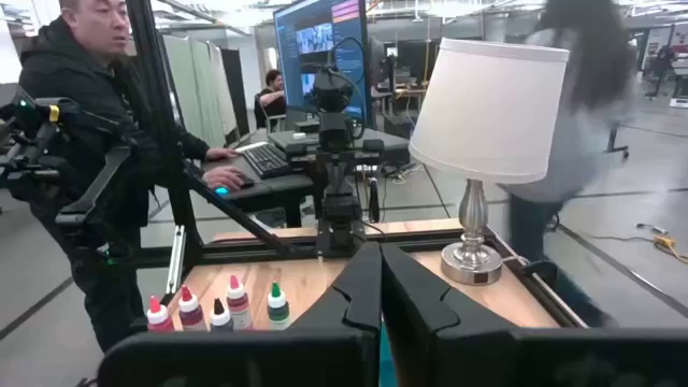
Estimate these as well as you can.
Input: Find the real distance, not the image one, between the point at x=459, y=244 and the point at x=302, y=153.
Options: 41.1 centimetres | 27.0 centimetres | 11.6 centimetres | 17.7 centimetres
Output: 41.1 centimetres
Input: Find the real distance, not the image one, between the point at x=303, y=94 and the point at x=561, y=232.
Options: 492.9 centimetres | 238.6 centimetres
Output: 238.6 centimetres
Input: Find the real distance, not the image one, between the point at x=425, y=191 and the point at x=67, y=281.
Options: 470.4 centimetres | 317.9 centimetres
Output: 317.9 centimetres
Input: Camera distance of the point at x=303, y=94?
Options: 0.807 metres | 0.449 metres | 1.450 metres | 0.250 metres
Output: 1.450 metres
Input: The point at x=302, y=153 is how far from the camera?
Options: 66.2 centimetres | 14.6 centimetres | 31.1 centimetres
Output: 66.2 centimetres
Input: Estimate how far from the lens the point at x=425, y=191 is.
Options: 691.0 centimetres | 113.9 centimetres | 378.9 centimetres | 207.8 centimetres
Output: 378.9 centimetres
